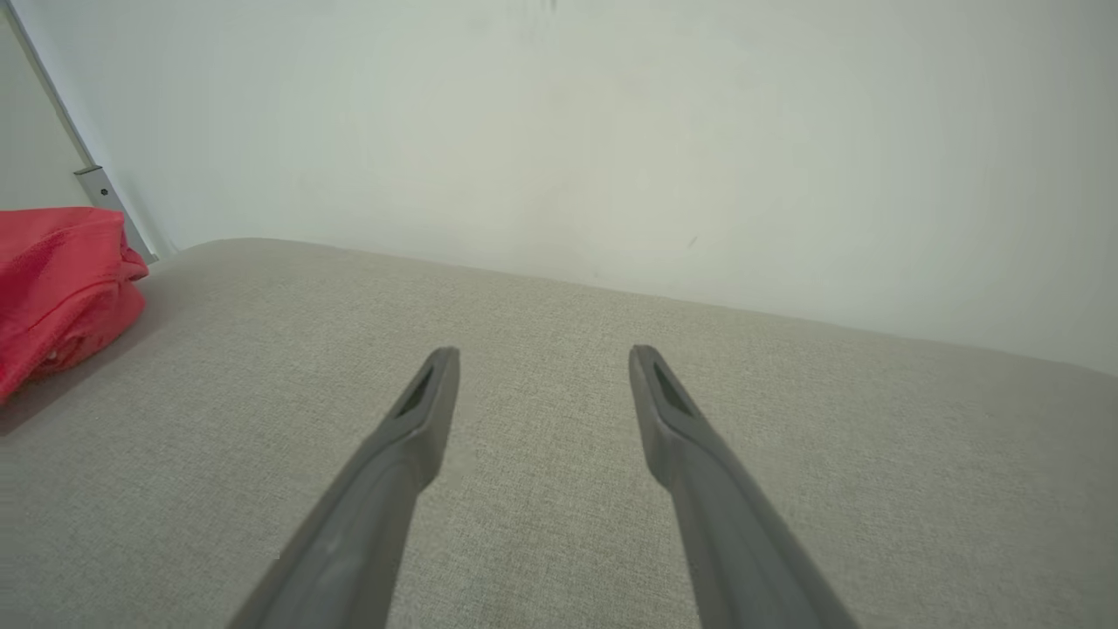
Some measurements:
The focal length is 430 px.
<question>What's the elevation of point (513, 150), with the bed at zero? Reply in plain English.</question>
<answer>Its height is 71 mm.</answer>
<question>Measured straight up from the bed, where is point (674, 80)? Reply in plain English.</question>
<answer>Its height is 157 mm.</answer>
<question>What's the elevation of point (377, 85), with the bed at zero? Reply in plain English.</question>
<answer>It's 136 mm up.</answer>
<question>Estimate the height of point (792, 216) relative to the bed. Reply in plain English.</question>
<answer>Its height is 32 mm.</answer>
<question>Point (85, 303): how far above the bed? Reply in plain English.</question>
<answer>Its height is 43 mm.</answer>
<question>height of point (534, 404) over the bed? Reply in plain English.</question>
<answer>It's 0 mm up.</answer>
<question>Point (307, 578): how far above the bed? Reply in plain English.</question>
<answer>Its height is 148 mm.</answer>
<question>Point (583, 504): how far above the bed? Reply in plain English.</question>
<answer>Its height is 0 mm.</answer>
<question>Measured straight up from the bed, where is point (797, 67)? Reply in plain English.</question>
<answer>It's 175 mm up.</answer>
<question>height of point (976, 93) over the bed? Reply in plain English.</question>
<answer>Its height is 167 mm.</answer>
